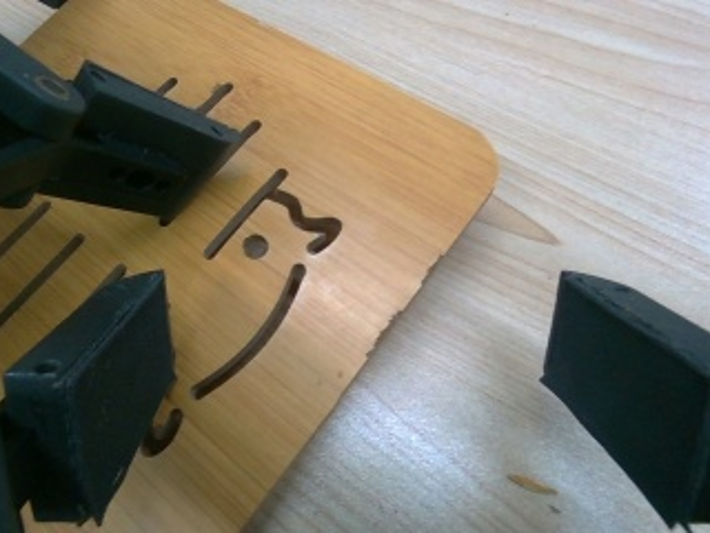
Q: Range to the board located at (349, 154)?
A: Approximately 10.3 centimeters.
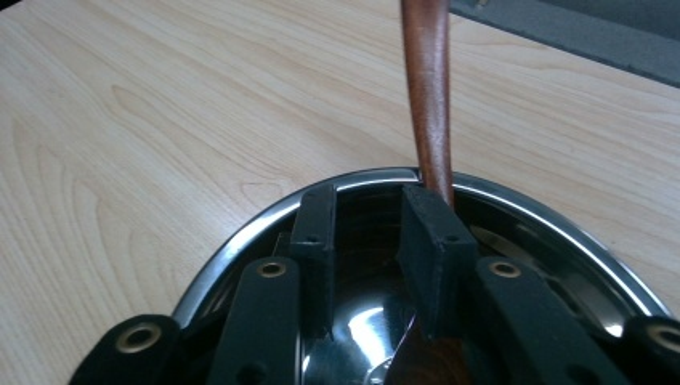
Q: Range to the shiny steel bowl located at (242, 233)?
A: Approximately 8.9 centimeters.
